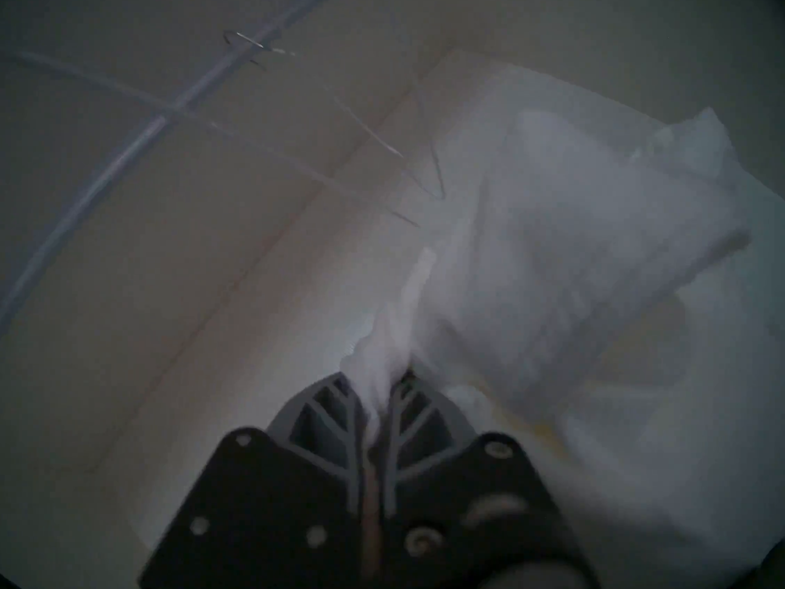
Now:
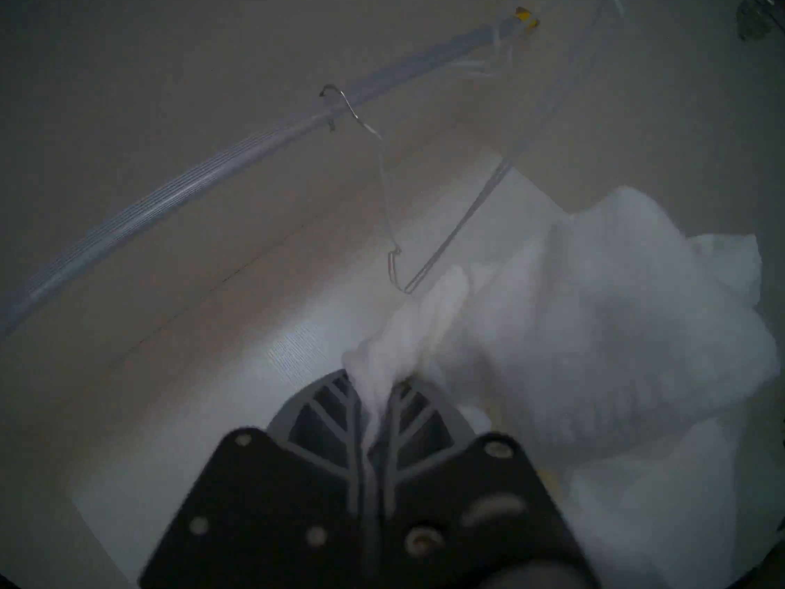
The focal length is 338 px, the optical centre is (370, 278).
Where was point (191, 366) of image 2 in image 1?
[229, 367]
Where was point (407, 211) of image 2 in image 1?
[421, 147]
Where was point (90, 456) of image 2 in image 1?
[147, 485]
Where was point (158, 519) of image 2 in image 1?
hidden
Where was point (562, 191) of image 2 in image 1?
[591, 73]
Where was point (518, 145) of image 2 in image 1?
[524, 43]
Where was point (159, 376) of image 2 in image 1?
[201, 385]
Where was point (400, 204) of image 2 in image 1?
[412, 143]
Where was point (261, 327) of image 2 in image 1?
[292, 310]
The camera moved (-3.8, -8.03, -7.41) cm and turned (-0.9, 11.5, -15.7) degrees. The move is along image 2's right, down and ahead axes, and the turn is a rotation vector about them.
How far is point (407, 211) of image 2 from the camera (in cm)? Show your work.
Same point in image 1: (421, 147)
Lens distortion: small
With the camera's turn undone = (421, 147) rotated by (0.9, -11.5, 15.7) degrees = (387, 153)
Disparity in y = 153 − 211 = -58 px
Pixels from centre = 153 − 278 = -125 px
Depth = (focal length × move down − pixels from centre × move ahead) ÷ disparity = (338 × (-8.03) − (-125) × (-7.41)) ÷ (-58) = (-2714.14 − 926.25) ÷ (-58) = -3640.39 ÷ (-58) = 62.8 cm
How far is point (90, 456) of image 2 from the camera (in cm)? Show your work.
Same point in image 1: (147, 485)
Lens distortion: too large to triangulate
Depth ≈ 39.5 cm
